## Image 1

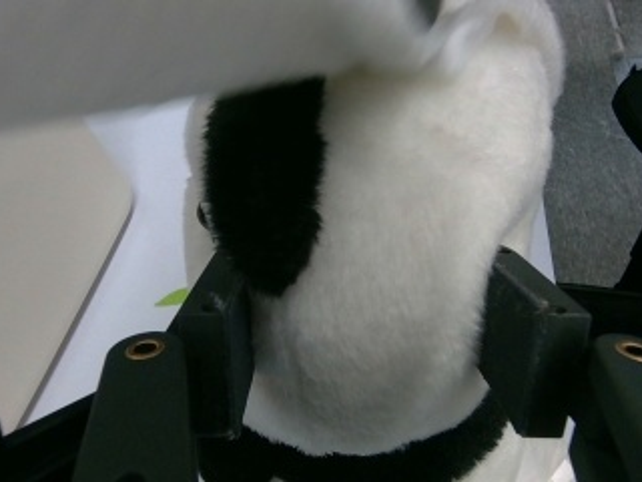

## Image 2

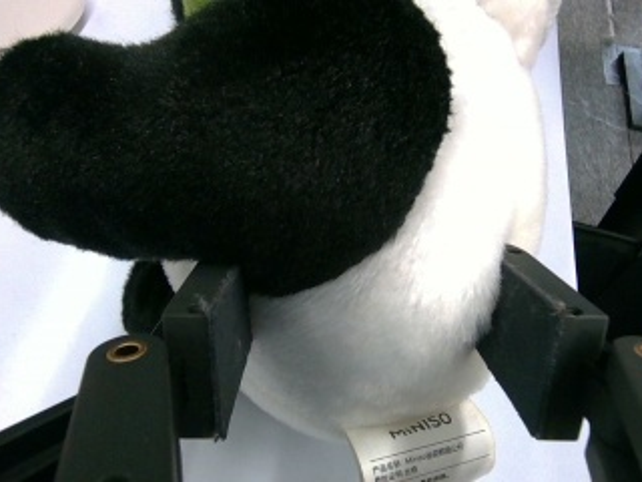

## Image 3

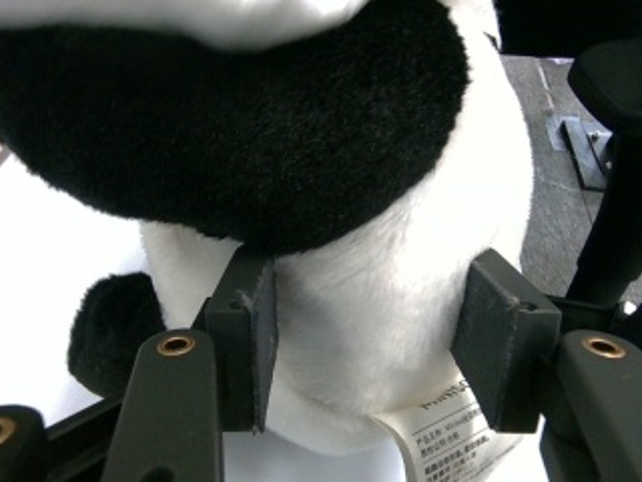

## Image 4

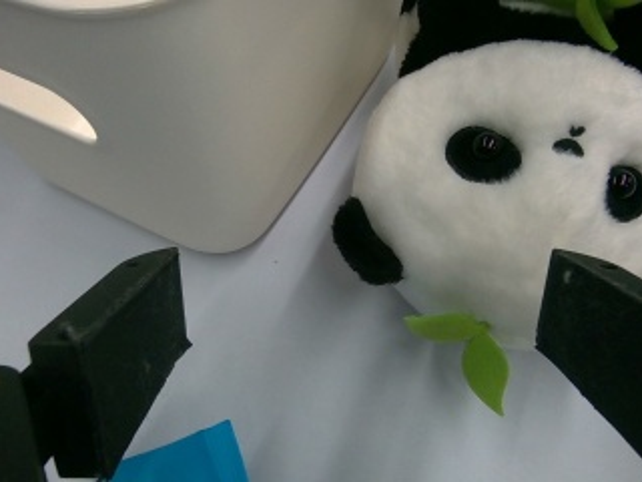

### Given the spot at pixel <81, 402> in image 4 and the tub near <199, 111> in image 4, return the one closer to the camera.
The spot at pixel <81, 402> in image 4 is nearer the lens.

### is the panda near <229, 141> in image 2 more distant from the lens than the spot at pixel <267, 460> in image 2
no

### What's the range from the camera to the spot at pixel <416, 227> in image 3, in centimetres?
Maybe 8.3 cm.

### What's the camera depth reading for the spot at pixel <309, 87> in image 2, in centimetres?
Roughly 6.7 cm from the viewpoint.

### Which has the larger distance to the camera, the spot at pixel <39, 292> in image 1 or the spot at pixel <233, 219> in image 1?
The spot at pixel <39, 292> in image 1, by depth.

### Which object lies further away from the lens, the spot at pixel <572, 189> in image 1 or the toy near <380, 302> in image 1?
The spot at pixel <572, 189> in image 1, I'd say.

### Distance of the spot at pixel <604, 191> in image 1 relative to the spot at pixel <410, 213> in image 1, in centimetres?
approx 126.1 cm

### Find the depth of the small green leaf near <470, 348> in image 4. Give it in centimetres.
17.4 cm.

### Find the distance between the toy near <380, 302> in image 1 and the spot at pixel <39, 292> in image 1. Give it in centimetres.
~26.4 cm

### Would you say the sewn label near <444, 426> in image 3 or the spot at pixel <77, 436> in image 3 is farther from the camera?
The sewn label near <444, 426> in image 3 sits farther back.

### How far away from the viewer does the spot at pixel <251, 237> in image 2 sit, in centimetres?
Around 7.2 cm.

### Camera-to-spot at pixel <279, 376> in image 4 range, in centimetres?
About 20.7 cm from the camera.

